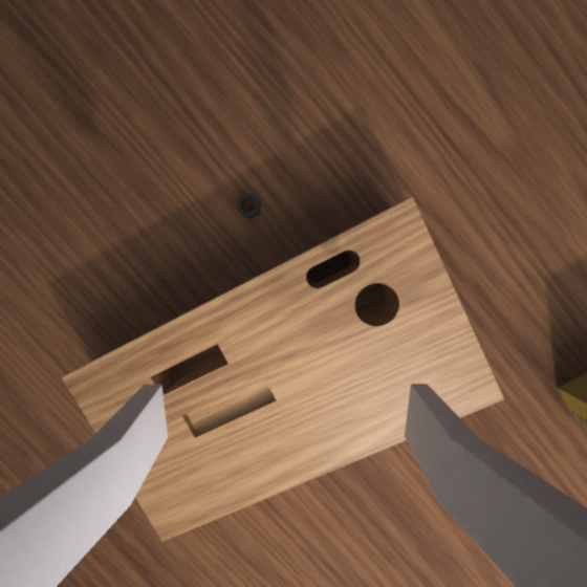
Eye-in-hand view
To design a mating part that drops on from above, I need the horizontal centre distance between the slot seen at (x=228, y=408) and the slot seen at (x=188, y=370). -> 0.031 m
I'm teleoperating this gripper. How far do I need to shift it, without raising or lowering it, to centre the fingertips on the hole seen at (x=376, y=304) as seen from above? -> 0.053 m
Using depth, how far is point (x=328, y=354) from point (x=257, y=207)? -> 0.097 m
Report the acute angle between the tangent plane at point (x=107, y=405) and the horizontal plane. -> 0°
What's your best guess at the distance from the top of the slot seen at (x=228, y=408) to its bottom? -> 0.004 m
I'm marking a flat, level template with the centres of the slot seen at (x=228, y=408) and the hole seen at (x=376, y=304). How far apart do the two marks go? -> 0.099 m
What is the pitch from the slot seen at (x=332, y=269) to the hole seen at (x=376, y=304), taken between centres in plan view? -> 0.029 m
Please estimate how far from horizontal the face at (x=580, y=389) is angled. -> 90°
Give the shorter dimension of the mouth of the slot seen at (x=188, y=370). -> 0.013 m
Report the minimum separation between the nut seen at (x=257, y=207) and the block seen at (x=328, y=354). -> 0.034 m
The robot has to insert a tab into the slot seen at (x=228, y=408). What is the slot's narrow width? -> 0.015 m
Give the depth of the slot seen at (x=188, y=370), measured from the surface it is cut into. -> 0.023 m
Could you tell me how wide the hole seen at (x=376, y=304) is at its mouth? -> 0.023 m
